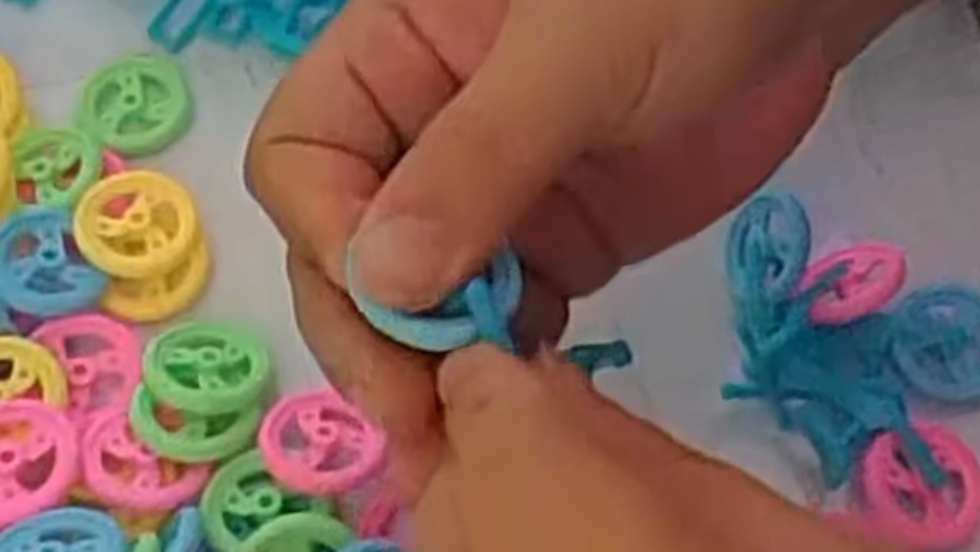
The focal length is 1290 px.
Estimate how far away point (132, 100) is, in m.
0.348
